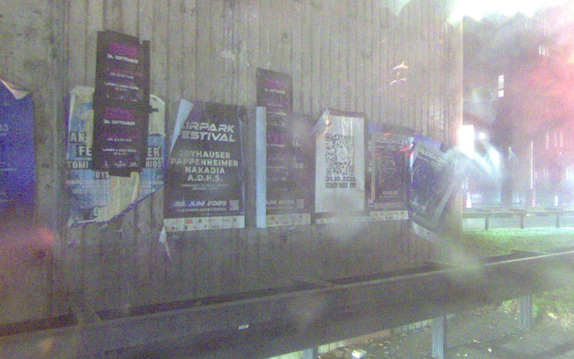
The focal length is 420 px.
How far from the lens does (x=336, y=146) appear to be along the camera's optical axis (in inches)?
138

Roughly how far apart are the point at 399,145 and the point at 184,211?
7.21 ft

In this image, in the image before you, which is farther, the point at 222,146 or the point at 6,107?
the point at 222,146

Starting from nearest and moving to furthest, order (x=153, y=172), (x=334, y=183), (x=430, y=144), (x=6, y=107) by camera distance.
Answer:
(x=6, y=107), (x=153, y=172), (x=334, y=183), (x=430, y=144)

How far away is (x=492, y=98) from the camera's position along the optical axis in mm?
45613

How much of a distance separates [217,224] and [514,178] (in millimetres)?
48156

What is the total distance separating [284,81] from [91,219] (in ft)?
5.52

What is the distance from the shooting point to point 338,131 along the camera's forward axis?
3.53m

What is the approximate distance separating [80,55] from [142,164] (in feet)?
2.27

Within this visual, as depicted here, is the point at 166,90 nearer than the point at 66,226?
No

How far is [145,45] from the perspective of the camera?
257cm

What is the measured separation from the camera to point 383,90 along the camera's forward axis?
12.8 ft

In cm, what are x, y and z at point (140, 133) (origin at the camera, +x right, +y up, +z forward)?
(-91, 28, 255)

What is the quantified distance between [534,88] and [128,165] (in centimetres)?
5320

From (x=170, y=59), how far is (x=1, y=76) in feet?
3.14

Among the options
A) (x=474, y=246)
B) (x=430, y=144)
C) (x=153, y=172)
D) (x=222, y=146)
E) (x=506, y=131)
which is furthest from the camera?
(x=506, y=131)

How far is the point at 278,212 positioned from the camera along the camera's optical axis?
3166mm

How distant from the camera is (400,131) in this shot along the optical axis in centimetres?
391

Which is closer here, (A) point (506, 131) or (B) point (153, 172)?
(B) point (153, 172)

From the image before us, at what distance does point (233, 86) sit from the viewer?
2.94 meters

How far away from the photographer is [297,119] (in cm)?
329

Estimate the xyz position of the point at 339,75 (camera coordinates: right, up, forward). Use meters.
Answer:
(0.43, 0.84, 3.56)

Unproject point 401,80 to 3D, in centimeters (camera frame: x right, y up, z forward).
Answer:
(106, 89, 401)
